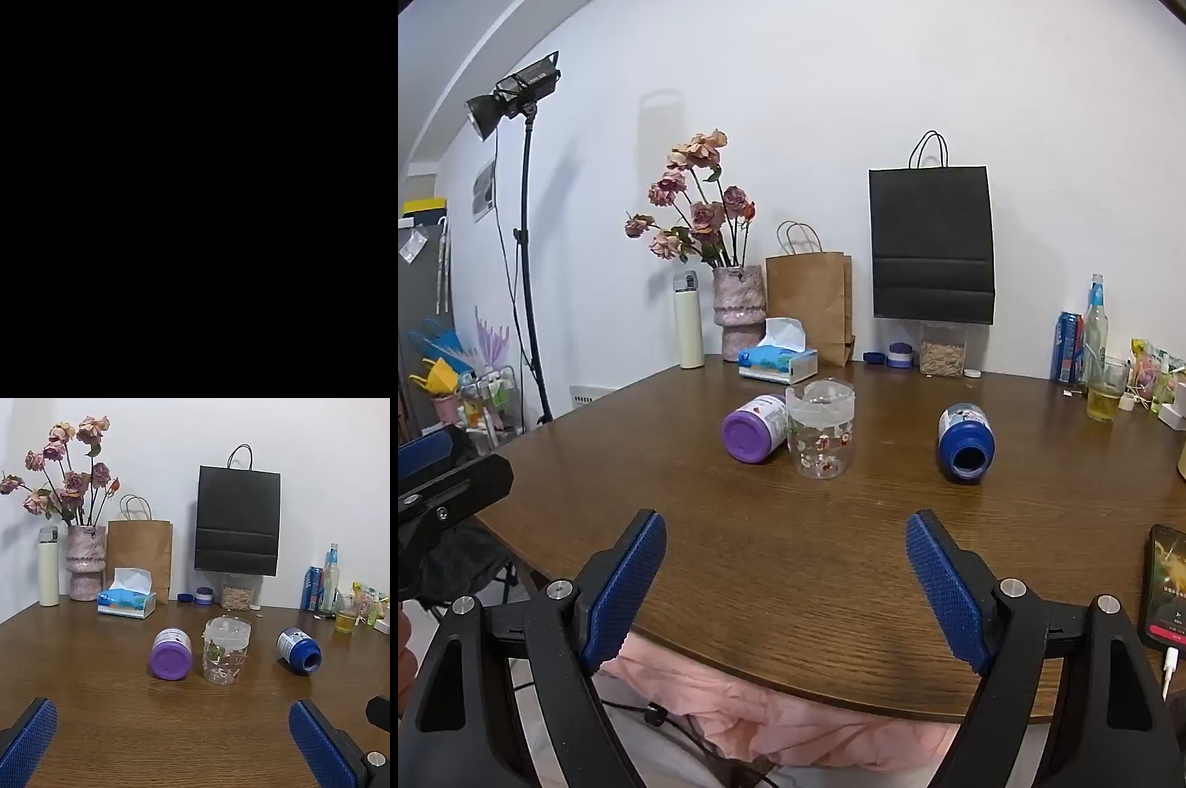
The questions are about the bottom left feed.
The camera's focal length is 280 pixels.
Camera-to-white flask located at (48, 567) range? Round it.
71 cm
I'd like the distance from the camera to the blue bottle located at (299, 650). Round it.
45 cm
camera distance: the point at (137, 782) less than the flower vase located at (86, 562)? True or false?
True
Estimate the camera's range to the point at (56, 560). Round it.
73 cm
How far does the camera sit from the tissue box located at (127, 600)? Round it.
69 cm
